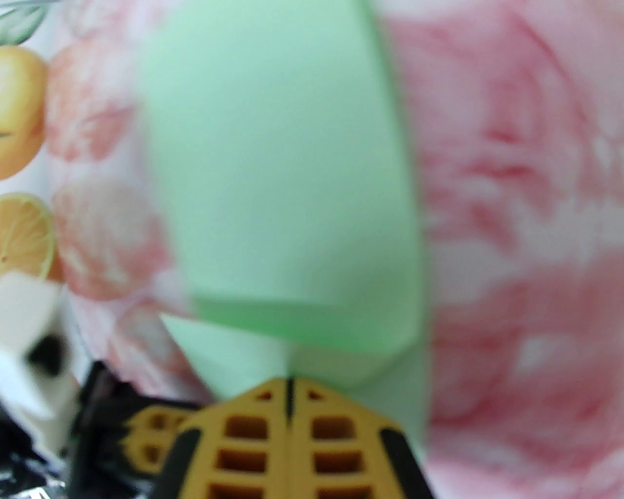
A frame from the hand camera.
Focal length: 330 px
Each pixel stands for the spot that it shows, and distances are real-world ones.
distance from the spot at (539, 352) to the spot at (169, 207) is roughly 14.1 cm
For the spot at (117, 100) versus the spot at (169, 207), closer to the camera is the spot at (169, 207).
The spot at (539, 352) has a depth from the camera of 5.2 cm.
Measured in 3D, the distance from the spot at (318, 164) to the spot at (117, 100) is 14.9 cm.
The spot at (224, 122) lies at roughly 9.8 cm from the camera.
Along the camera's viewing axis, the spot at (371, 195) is 7.2 cm out.
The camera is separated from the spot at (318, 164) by 7.9 cm.
